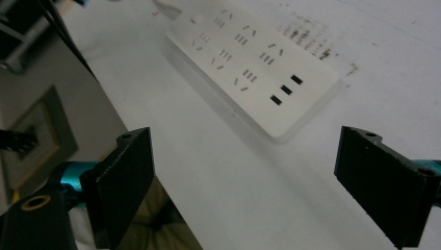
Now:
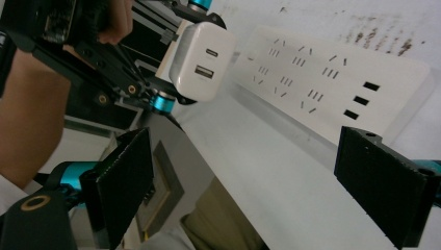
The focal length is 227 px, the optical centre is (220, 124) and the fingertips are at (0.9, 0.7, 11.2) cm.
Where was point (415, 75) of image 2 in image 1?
[328, 79]
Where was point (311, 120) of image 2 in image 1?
[241, 98]
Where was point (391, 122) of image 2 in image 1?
[304, 113]
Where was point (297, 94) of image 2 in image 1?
[234, 70]
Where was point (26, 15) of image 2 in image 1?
out of view
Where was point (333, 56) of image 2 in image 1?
[272, 44]
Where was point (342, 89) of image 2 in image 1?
[274, 76]
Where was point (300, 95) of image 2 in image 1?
[235, 72]
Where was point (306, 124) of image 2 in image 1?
[236, 101]
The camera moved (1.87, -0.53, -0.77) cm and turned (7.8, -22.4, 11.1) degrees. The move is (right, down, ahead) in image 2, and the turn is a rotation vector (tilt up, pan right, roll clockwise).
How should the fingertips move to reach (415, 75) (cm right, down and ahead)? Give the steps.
In image 1: (328, 79)
Lens distortion: small
Corrected for the turn = (328, 79) rotated by (-7.8, 22.4, -11.1) degrees = (451, 65)
Disparity in x = 451 - 415 = 36 px
Pixels from centre = 451 - 220 = 231 px
Depth = (focal length × move right - pixels from centre × move ahead) / disparity = (227 × 1.87 - 231 × (-0.77)) / 36 = (424.49 - (-177.87)) / 36 = 602.36 / 36 = 16.7 cm
Right of the camera ≈ 14.5 cm
Down from the camera ≈ -3.7 cm
Offset = (right, down, depth) - fingertips = (14.5, -3.7, 16.7) - (0.9, 0.7, 11.2) = (13.6, -4.4, 5.5) cm
Is that point where the fingertips would close? no
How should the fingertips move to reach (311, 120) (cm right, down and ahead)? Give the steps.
In image 1: (241, 98)
Lens distortion: small
Corrected for the turn = (241, 98) rotated by (-7.8, 22.4, -11.1) degrees = (335, 115)
Disparity in x = 335 - 311 = 24 px
Pixels from centre = 335 - 220 = 115 px
Depth = (focal length × move right - pixels from centre × move ahead) / disparity = (227 × 1.87 - 115 × (-0.77)) / 24 = (424.49 - (-88.55)) / 24 = 513.04 / 24 = 21.4 cm
Right of the camera = (x - centre x) × depth / focal length = (311 - 220) × 21.4 / 227 = 8.6 cm
Down from the camera = (y - centre y) × depth / focal length = (120 - 124) × 21.4 / 227 = -0.4 cm
Offset = (right, down, depth) - fingertips = (8.6, -0.4, 21.4) - (0.9, 0.7, 11.2) = (7.7, -1.1, 10.2) cm
Is that point where the fingertips would close? no
